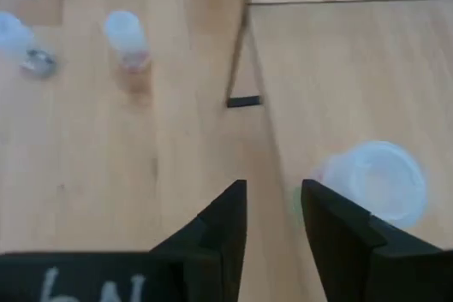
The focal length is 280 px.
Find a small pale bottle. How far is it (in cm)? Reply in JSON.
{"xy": [123, 29], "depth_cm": 26.1}
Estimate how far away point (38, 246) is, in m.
0.249
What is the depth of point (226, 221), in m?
0.072
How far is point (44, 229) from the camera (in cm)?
25.3
